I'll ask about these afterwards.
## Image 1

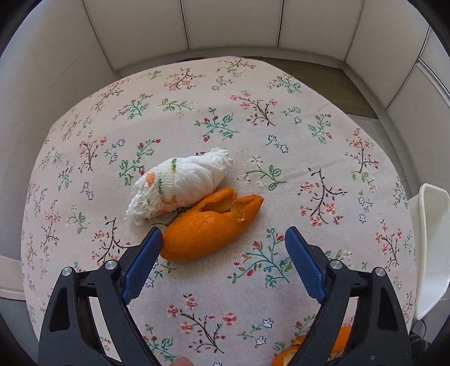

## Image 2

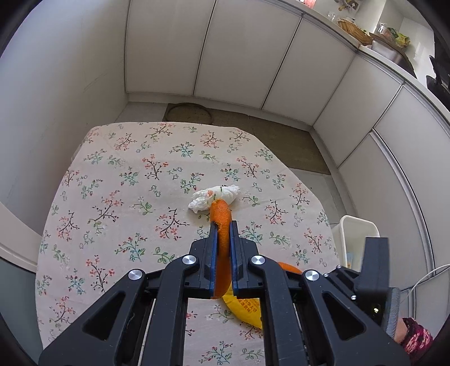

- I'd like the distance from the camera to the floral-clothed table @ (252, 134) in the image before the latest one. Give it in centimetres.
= 16.2
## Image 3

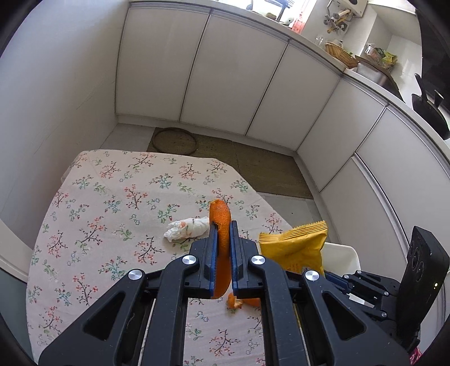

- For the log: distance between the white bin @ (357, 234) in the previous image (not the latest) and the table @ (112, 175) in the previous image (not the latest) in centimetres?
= 69.1
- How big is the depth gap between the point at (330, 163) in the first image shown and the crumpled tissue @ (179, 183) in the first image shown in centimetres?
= 3.8
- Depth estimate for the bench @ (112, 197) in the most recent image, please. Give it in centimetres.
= 30.8
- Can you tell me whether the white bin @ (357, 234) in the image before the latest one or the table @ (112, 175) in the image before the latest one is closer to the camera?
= table
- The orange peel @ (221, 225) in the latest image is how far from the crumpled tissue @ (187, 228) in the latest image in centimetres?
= 21.1
